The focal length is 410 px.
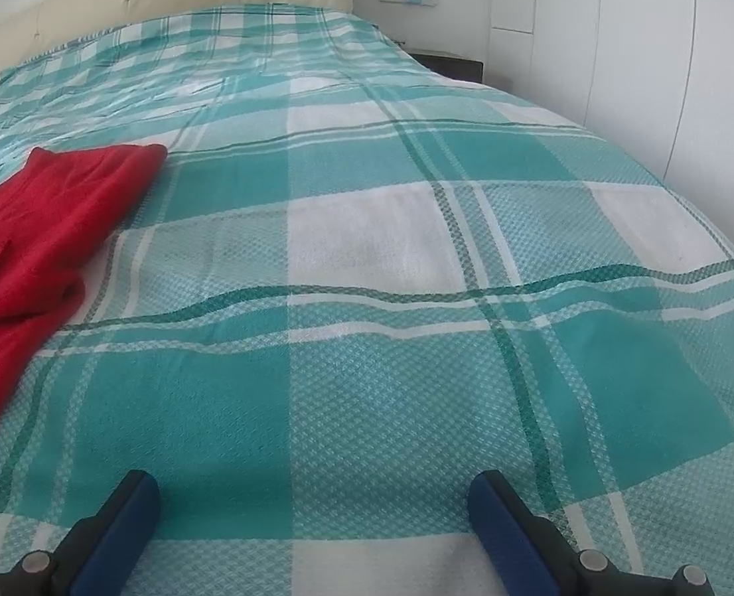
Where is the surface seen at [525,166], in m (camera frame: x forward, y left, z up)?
(0.236, -0.100, 0.085)

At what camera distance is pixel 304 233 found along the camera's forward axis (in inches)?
7.40

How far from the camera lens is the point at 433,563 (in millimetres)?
80

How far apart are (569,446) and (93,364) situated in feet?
0.535

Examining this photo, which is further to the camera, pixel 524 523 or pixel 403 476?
pixel 403 476

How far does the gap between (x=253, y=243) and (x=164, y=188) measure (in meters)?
0.103

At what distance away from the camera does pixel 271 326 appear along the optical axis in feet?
0.463

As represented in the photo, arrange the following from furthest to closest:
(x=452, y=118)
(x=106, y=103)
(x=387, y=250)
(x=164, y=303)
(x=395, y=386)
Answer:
(x=106, y=103) > (x=452, y=118) > (x=387, y=250) > (x=164, y=303) > (x=395, y=386)

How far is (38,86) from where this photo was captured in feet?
3.165

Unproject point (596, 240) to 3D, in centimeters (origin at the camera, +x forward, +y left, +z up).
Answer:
(18.7, -11.8, 3.3)

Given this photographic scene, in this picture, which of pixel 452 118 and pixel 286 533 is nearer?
pixel 286 533

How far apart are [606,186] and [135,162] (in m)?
0.302

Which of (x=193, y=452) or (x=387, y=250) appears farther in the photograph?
(x=387, y=250)

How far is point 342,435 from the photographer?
4.23 inches

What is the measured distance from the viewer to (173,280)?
6.42 inches

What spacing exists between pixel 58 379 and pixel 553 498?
0.167 metres

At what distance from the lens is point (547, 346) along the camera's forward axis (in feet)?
0.454

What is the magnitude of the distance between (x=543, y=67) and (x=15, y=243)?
1.645m

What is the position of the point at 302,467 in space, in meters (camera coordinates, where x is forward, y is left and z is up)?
(0.098, 0.016, -0.044)

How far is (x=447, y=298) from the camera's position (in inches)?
6.16

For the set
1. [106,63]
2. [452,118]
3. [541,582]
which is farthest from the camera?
[106,63]

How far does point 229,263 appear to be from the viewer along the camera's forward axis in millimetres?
171
